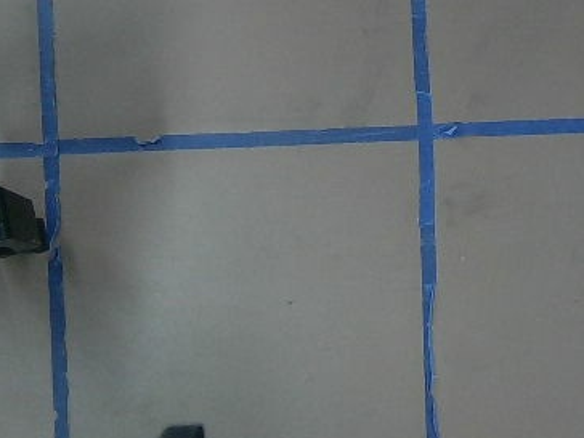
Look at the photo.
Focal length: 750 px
If I'm looking through this camera, how far away is the spot at pixel (x=257, y=422)? Answer in a sentence.
I'd say 50.6cm.
If I'm looking through this camera, how far away is the spot at pixel (x=37, y=247)? Answer in a sentence.
I'd say 48.1cm.
If I'm looking through this camera, how far away is the spot at pixel (x=429, y=222)? Answer in a sentence.
I'd say 48.6cm.
